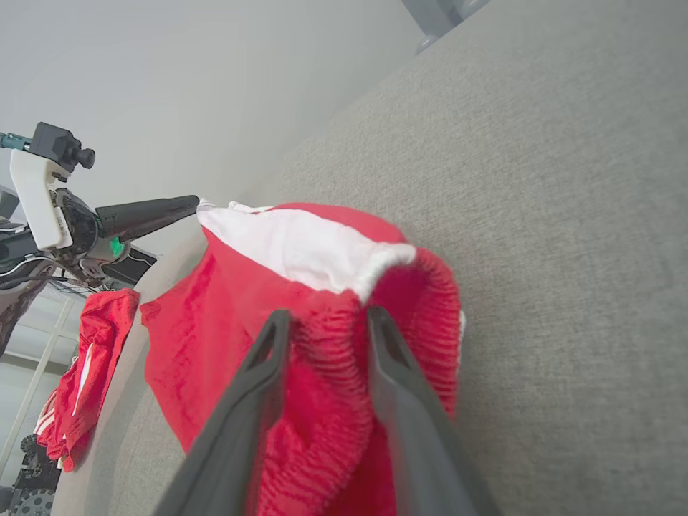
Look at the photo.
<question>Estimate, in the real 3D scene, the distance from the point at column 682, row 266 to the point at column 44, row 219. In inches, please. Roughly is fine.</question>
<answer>14 in</answer>
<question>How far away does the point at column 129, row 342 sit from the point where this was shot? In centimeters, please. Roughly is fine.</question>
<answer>42 cm</answer>
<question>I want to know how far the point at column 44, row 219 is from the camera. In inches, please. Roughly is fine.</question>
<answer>10 in</answer>
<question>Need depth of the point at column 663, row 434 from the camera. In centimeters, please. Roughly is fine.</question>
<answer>9 cm</answer>
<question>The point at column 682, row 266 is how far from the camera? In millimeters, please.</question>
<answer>103 mm</answer>
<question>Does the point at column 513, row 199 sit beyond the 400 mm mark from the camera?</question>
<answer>no</answer>
